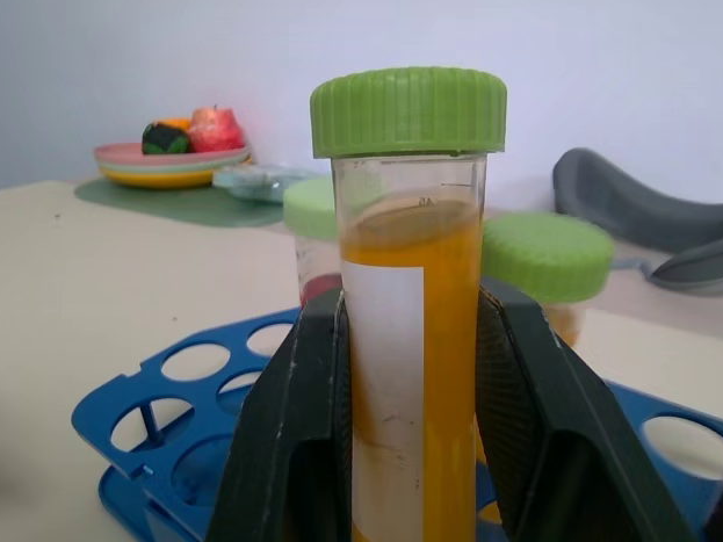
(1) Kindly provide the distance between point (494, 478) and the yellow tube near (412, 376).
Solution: 22 millimeters.
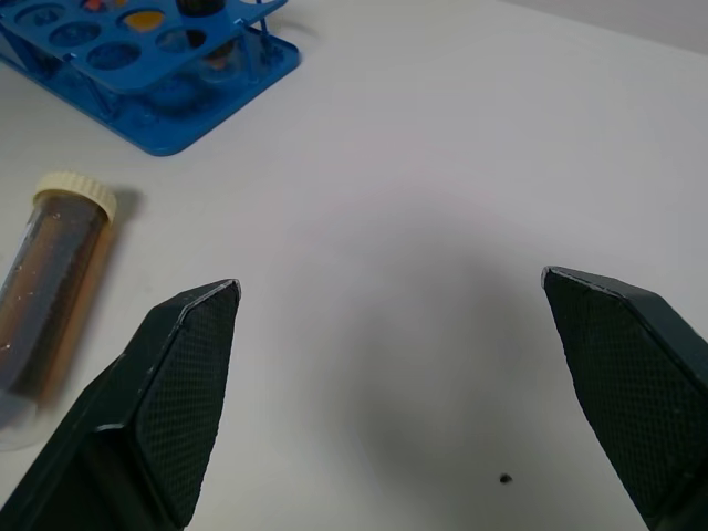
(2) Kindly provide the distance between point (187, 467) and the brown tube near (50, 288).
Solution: 152 millimeters.
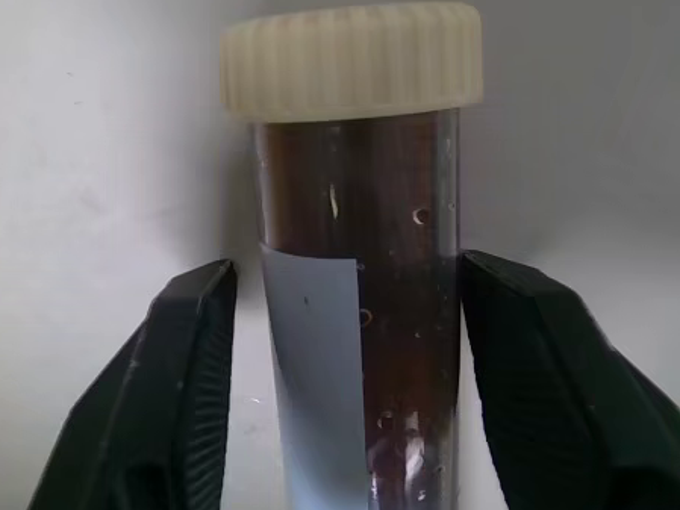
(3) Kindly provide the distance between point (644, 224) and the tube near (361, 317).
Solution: 55 millimeters.
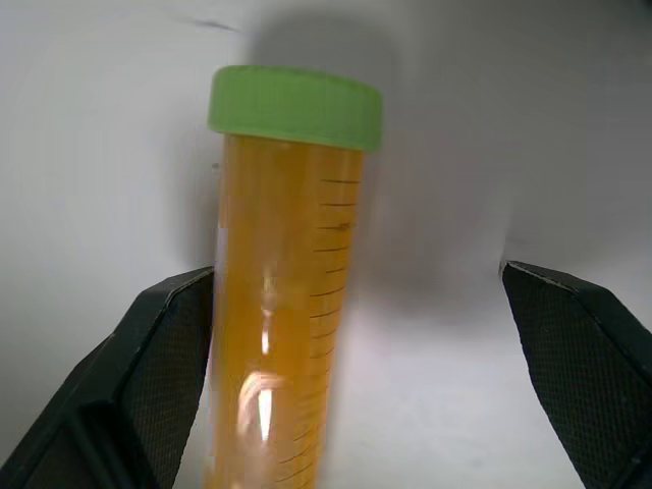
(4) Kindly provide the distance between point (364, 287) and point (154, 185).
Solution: 61 millimeters.
